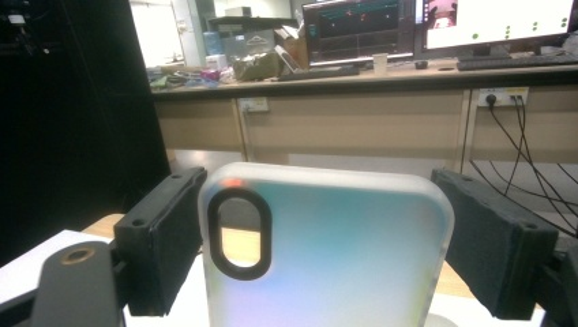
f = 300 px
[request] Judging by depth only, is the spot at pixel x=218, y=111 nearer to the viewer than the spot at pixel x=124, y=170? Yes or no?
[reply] no
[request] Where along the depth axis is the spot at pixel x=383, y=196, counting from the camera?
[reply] Roughly 7.5 centimeters.
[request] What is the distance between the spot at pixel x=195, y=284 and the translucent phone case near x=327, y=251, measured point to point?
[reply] It's about 38.8 centimeters.
